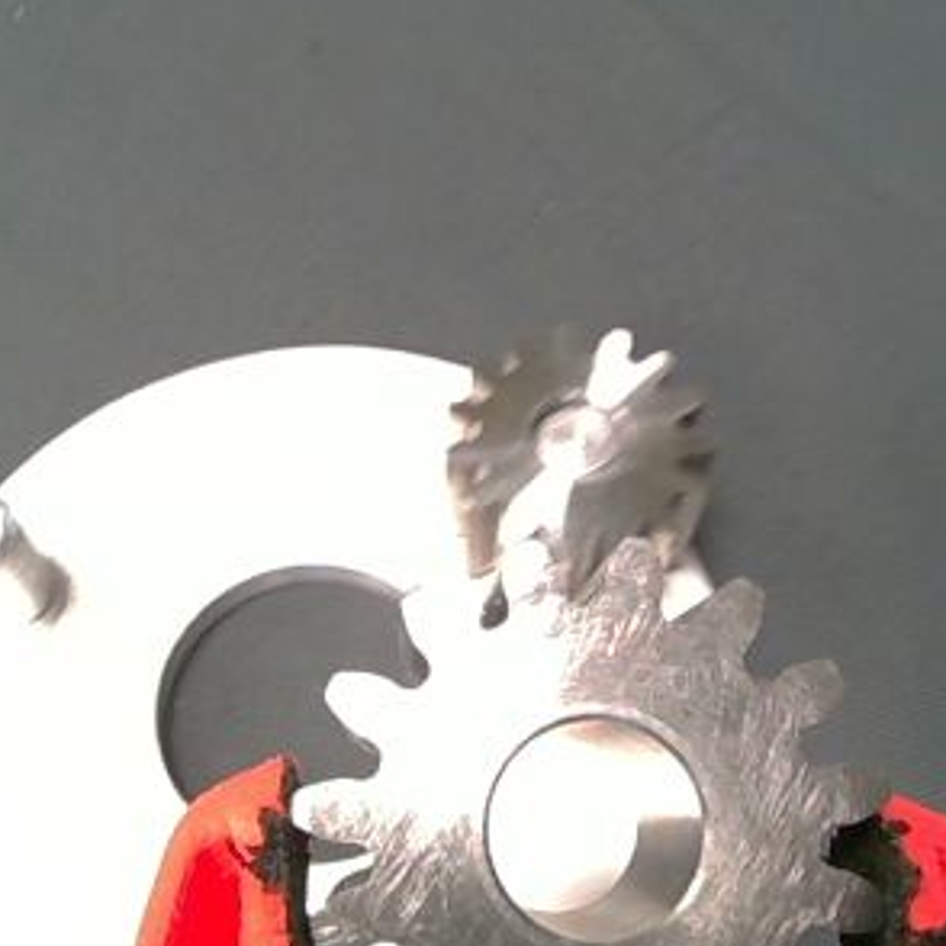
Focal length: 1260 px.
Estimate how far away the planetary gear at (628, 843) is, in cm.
8.7
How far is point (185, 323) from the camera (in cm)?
23.2
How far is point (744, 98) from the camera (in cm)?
25.9
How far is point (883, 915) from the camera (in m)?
0.084
